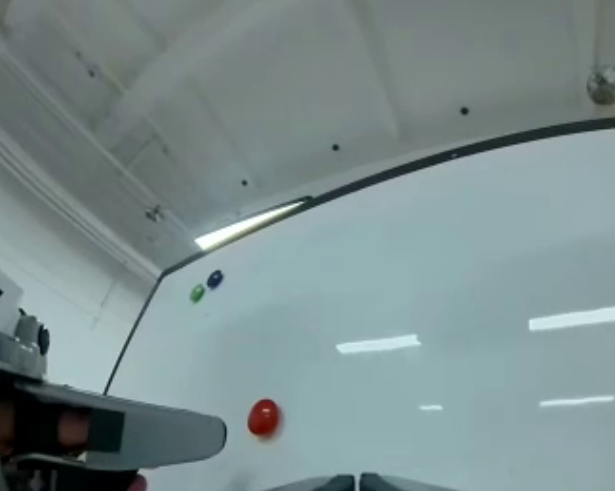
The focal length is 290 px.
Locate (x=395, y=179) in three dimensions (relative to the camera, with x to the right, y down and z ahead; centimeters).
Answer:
(9.4, -7.5, 31.5)

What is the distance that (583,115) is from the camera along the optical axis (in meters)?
1.542

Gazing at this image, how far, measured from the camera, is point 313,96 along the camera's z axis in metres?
2.251

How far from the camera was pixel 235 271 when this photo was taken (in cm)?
39.4

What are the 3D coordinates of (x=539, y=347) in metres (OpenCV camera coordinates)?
(0.125, 0.048, 0.118)

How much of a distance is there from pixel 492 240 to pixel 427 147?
2.240 meters

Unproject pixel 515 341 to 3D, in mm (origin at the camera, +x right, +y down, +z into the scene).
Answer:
(116, 48, 128)

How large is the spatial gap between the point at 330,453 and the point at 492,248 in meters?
0.180

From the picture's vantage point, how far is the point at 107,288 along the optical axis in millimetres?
2714

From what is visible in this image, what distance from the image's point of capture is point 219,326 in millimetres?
326

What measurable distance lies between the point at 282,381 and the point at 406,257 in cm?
14.1

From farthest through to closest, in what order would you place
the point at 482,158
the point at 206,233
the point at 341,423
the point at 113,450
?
the point at 206,233 > the point at 482,158 > the point at 341,423 > the point at 113,450

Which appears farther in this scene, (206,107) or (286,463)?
(206,107)

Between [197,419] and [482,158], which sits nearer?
[197,419]

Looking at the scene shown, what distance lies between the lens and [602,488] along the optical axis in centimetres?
5.4

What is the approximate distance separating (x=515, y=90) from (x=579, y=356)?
2.373m

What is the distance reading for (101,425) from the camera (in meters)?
0.096

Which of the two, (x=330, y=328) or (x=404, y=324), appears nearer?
(x=404, y=324)

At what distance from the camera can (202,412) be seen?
24.4 centimetres

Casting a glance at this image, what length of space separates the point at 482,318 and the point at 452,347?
2.7 cm

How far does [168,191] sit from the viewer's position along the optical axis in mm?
3236

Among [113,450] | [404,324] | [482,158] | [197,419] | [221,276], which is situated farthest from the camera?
[221,276]

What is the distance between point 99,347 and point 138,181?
5.117ft
